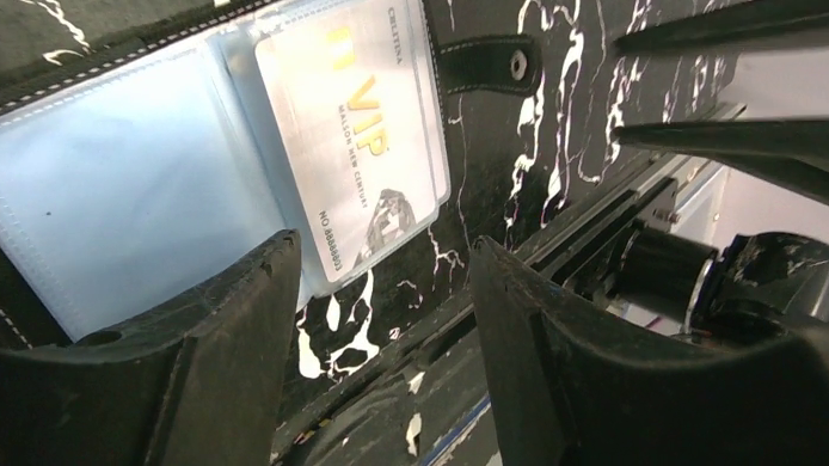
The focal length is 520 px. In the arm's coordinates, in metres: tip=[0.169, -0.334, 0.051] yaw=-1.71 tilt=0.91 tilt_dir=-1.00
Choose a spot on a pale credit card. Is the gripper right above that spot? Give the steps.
Pale credit card: pixel (335, 60)
Spot straight below the gripper: (324, 218)
Error right in the picture: about 0.004 m
Error up in the picture: about 0.050 m
Picture right, in the arm's axes = (cos(yaw), sin(yaw)) = (cos(-1.71), sin(-1.71)) = (-0.139, -0.990)
Picture up, in the arm's axes = (-sin(yaw), cos(yaw)) = (0.990, -0.139)
Move = error right * picture right + error up * picture up = 0.004 * (-0.139, -0.990) + 0.050 * (0.990, -0.139) = (0.049, -0.011) m
New position = tip + move = (0.169, -0.334) + (0.049, -0.011) = (0.218, -0.345) m
Distance to move = sqrt(0.049^2 + (-0.011)^2) = 0.050 m
Lined up (within 0.02 m)? 0.050 >= 0.02, so no
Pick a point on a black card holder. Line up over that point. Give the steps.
Black card holder: pixel (490, 62)
Spot straight below the gripper: (324, 218)
Error right in the picture: about 0.101 m
Error up in the picture: about 0.041 m
Picture right, in the arm's axes = (cos(yaw), sin(yaw)) = (cos(-1.71), sin(-1.71)) = (-0.139, -0.990)
Picture up, in the arm's axes = (-sin(yaw), cos(yaw)) = (0.990, -0.139)
Move = error right * picture right + error up * picture up = 0.101 * (-0.139, -0.990) + 0.041 * (0.990, -0.139) = (0.027, -0.106) m
New position = tip + move = (0.169, -0.334) + (0.027, -0.106) = (0.196, -0.440) m
Distance to move = sqrt(0.027^2 + (-0.106)^2) = 0.109 m
Lined up already (within 0.02 m)? 0.109 >= 0.02, so no
